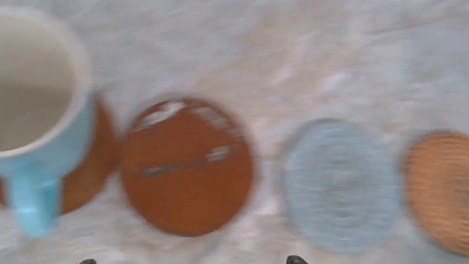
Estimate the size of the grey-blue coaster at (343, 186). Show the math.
Actual span ≈ 10.9 cm
Opposite edges: (335, 120), (346, 252)
Apparent span = √((346 - 335)² + (252 - 120)²) = 132 px
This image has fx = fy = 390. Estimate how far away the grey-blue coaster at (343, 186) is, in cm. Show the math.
Distance from the camera = focal length × actual span / apparent span = 390 × 10.9 / 132 = 32.2 cm
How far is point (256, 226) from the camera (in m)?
0.300
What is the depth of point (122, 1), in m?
0.353
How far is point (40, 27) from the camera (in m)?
0.203
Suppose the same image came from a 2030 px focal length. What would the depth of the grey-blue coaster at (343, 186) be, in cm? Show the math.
Distance from the camera = focal length × actual span / apparent span = 2030 × 10.9 / 132 = 167.6 cm
